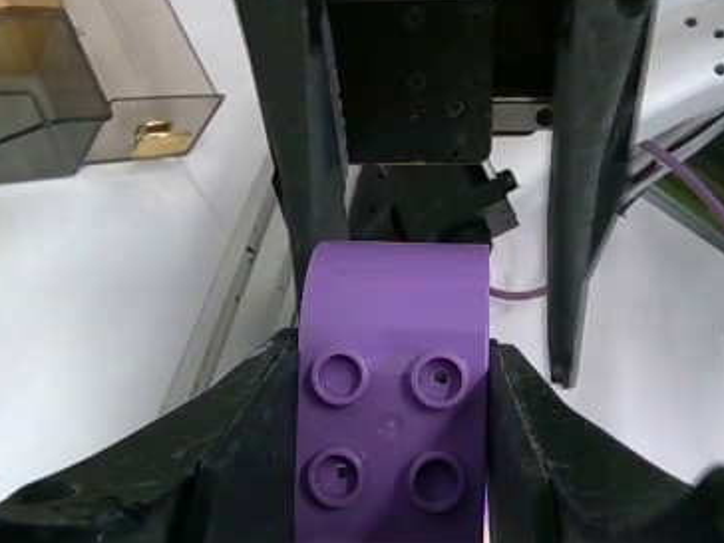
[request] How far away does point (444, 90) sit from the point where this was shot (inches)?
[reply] Around 7.7in
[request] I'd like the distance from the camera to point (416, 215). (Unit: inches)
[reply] Around 19.3in
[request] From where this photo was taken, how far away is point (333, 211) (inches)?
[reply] Around 6.8in
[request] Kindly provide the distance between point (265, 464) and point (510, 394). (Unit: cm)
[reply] Around 3.6cm
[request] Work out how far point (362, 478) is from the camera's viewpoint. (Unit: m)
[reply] Around 0.128m
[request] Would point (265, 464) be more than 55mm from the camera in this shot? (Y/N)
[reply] Y
